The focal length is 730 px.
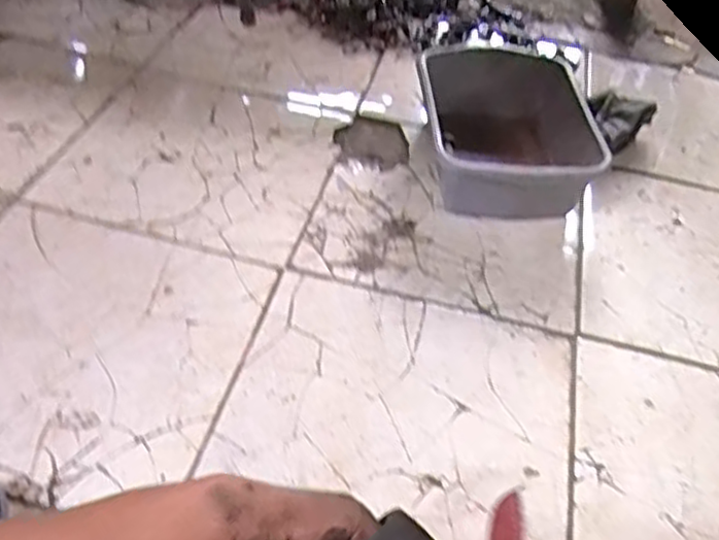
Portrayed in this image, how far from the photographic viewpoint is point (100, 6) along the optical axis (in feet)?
4.63

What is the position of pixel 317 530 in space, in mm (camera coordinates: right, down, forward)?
(-13, 79, 221)

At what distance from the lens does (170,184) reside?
1.11 meters

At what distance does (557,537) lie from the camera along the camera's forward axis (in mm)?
765

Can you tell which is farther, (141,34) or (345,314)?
(141,34)

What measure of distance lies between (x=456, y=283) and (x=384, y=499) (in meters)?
0.34

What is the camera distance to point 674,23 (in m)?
1.59

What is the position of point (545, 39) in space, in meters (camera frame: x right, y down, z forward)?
(0.380, -0.470, 1.482)

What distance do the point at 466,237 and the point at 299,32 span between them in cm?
63.0

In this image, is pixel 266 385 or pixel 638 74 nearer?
pixel 266 385

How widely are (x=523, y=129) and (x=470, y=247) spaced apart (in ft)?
0.98

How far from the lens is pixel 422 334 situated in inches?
37.13

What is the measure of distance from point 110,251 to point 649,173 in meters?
0.87

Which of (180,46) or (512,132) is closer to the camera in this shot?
(512,132)

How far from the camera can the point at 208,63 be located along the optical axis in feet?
4.41

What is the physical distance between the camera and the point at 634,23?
1.59 meters

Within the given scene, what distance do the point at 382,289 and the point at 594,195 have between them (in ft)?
1.33

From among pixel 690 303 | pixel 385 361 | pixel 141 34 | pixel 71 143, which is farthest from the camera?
pixel 141 34

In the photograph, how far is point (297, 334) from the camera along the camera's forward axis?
92.7cm

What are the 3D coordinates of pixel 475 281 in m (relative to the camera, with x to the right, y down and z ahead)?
(0.162, 0.017, 1.013)

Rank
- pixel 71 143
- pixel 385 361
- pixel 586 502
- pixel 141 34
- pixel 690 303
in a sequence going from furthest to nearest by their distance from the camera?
pixel 141 34
pixel 71 143
pixel 690 303
pixel 385 361
pixel 586 502

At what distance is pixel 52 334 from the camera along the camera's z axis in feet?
2.89

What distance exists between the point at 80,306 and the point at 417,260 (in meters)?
0.46
